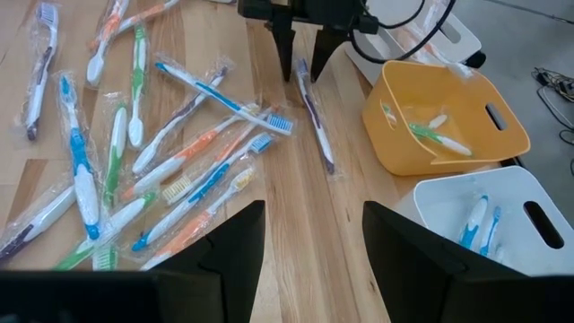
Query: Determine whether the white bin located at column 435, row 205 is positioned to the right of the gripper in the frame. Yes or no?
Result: yes
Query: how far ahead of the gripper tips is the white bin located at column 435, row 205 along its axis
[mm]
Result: I'd say 231 mm.
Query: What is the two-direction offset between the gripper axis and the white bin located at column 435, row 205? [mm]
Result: Shift 178 mm right and 126 mm down.
